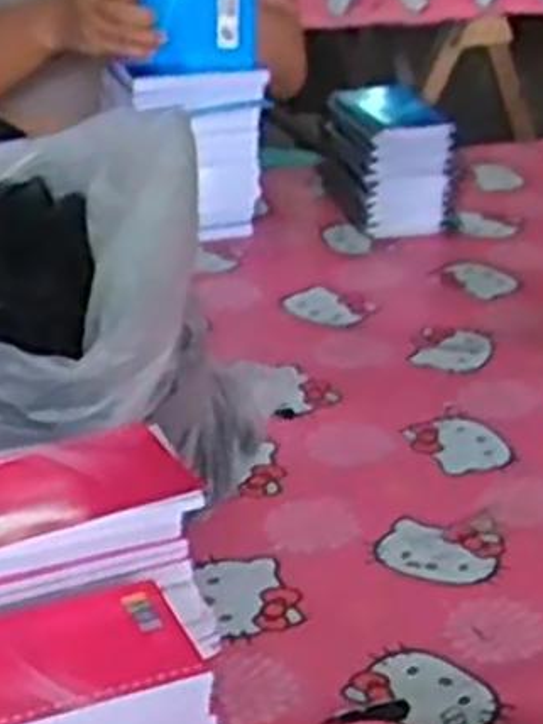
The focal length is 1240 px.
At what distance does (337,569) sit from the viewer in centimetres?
82.6

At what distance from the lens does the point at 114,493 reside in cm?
66.4

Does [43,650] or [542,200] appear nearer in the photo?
[43,650]

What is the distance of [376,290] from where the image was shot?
1.236 metres

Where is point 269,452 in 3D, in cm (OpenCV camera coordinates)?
(-0.1, 7.0, 95.2)

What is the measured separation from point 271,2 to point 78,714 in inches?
42.01

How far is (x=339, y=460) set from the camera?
3.139 feet

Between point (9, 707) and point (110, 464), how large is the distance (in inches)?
6.39

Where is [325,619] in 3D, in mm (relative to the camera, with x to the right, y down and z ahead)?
(34, 164, 777)

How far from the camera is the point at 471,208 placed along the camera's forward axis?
140.8cm

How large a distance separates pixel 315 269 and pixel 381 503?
432 millimetres

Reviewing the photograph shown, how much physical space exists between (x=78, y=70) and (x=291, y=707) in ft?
2.601

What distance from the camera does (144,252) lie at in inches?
31.07

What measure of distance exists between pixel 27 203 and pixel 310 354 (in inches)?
13.80

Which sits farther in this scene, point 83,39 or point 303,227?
point 303,227

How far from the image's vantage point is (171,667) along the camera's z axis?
23.04 inches

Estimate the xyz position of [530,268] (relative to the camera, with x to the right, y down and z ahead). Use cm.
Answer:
(26.9, -9.5, 131.0)

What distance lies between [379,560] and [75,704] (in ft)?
1.058

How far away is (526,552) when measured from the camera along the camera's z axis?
843 mm

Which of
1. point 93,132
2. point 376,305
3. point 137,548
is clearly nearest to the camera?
point 137,548

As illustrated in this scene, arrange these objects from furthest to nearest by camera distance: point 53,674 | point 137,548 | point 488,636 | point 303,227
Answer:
1. point 303,227
2. point 488,636
3. point 137,548
4. point 53,674

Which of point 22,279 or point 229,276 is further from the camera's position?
point 229,276

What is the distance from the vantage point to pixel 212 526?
87.0 centimetres
